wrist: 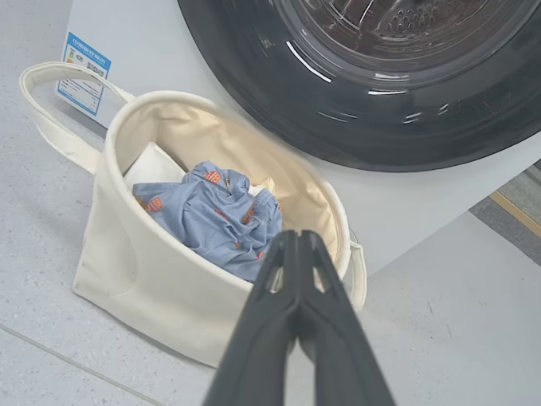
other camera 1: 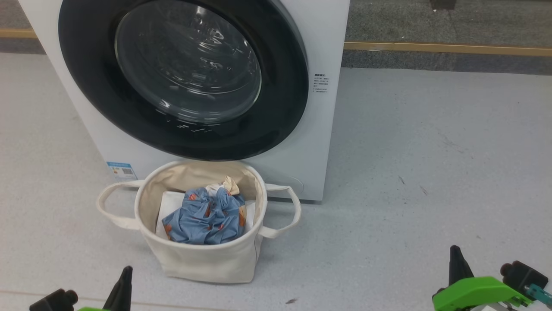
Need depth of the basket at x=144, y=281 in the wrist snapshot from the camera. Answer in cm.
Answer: I'd say 44.6 cm.
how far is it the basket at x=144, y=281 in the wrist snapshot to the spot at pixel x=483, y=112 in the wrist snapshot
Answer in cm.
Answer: approx 42.7 cm
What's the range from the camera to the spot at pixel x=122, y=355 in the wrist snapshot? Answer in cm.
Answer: The spot at pixel x=122, y=355 in the wrist snapshot sits about 50.0 cm away.
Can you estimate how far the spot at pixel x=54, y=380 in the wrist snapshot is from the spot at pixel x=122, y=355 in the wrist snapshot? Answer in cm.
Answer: The distance is about 7.4 cm.
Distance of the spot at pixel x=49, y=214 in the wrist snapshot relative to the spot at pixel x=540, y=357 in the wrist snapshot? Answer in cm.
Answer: Straight line: 114.7 cm.
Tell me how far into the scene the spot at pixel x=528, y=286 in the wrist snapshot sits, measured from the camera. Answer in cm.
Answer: Approximately 113.2 cm.
